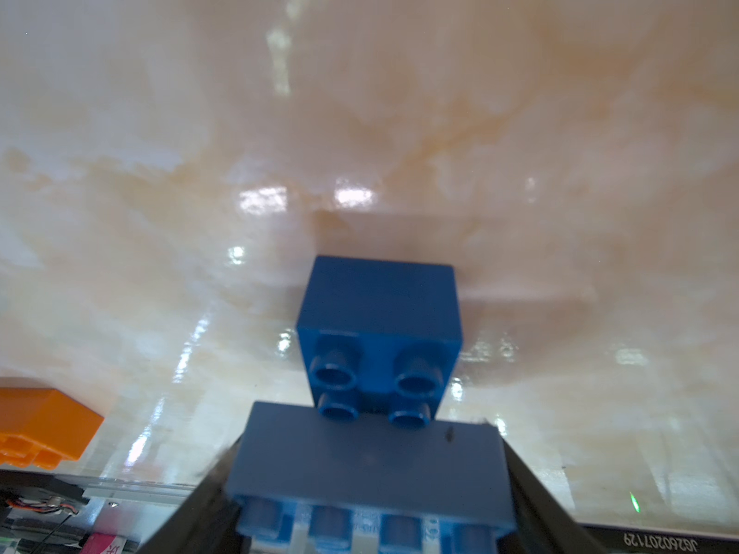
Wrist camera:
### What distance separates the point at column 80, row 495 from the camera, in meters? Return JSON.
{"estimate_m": 0.29}

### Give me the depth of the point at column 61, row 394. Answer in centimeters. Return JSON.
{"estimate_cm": 13}

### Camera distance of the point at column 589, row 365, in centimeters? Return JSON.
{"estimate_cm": 9}

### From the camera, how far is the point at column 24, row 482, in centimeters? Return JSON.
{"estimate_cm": 26}

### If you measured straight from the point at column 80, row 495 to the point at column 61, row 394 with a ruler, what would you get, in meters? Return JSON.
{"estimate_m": 0.26}

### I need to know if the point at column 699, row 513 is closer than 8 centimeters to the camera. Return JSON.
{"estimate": false}

